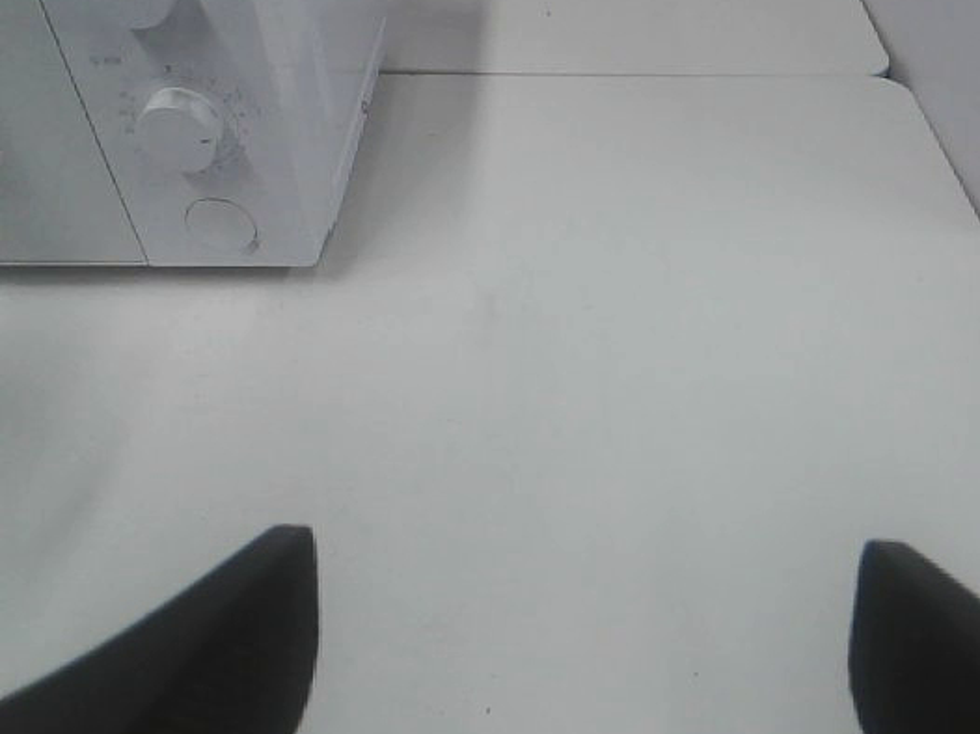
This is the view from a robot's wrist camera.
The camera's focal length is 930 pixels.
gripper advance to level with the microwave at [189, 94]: 14.0 inches
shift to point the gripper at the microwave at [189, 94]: left by 7.3 inches, up by 1.4 inches
